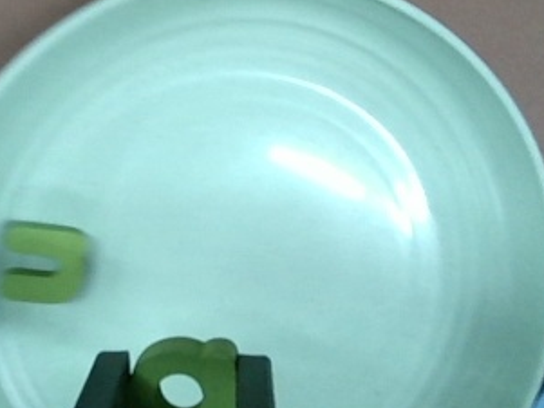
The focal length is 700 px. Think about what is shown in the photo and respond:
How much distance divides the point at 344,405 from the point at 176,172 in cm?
10.0

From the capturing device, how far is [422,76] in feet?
0.733

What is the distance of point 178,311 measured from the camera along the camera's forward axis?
0.229 meters

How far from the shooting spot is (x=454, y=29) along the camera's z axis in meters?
0.241

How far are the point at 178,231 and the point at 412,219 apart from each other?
80 mm

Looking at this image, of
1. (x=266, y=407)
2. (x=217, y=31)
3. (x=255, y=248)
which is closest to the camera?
(x=266, y=407)

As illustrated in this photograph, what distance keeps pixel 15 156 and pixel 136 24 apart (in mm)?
53

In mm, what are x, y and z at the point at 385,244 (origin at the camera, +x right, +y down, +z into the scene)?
(38, 13, 243)

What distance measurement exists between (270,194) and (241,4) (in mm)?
62

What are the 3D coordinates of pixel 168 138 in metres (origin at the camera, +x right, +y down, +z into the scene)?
(-0.033, -0.021, 0.218)

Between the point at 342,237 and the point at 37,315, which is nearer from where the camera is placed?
the point at 37,315

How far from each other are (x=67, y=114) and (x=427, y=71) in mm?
112

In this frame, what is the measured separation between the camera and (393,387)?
9.94 inches

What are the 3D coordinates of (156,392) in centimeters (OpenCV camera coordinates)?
(-2.5, 4.0, 15.1)

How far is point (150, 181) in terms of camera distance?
0.220m

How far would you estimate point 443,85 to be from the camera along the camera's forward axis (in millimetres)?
224

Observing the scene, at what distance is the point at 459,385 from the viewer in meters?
0.251

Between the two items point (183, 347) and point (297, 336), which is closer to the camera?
point (183, 347)

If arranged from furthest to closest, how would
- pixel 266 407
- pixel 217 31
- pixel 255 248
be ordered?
pixel 255 248
pixel 217 31
pixel 266 407

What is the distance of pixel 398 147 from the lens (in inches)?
9.29

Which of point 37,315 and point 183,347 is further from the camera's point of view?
point 37,315

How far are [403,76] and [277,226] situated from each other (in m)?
0.063

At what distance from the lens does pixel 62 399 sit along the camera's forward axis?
22.1 cm
